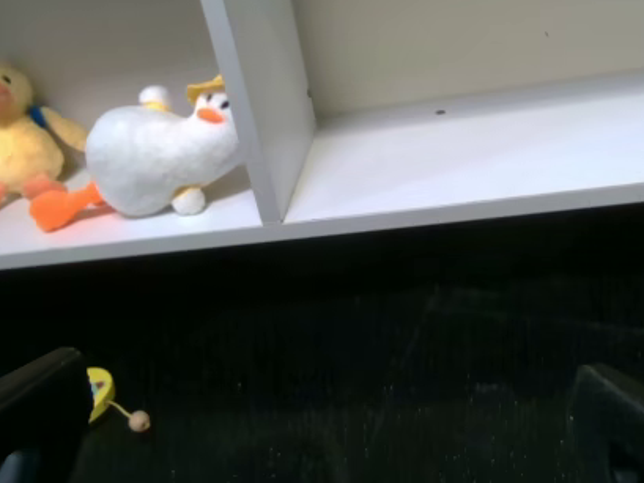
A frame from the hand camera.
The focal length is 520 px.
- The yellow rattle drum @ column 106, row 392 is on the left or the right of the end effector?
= left
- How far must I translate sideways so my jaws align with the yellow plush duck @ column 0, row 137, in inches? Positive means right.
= -11.1
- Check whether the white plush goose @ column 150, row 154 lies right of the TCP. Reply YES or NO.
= NO
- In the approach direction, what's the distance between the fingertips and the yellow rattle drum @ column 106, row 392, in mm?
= 163
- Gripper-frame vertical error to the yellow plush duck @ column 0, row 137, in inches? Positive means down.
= 3.1
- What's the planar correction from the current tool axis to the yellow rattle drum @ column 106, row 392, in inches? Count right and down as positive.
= -6.1, 7.7
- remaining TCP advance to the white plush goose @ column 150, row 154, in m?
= 0.236
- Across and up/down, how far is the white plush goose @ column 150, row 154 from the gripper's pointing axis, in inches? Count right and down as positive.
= -5.0, 2.2
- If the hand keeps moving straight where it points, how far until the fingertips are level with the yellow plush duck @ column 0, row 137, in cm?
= 32.0
